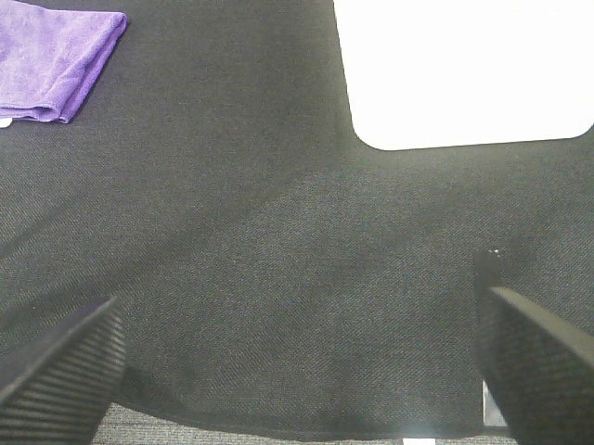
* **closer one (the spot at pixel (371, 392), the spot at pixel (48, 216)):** spot at pixel (371, 392)
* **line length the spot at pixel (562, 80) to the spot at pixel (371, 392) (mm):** 274
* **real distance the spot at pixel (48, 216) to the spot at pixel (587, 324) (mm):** 423
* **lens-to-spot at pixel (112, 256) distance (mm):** 371
